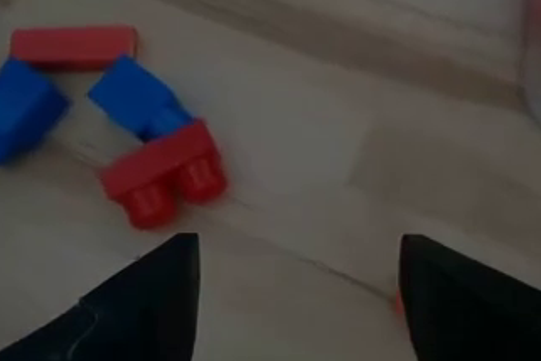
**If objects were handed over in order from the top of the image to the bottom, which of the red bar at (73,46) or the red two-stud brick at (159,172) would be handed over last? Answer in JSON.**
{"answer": "the red two-stud brick"}

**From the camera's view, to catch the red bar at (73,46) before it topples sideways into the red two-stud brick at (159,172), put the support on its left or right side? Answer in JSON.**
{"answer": "right"}

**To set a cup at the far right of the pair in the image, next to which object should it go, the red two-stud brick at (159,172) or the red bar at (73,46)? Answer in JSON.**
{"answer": "the red two-stud brick"}

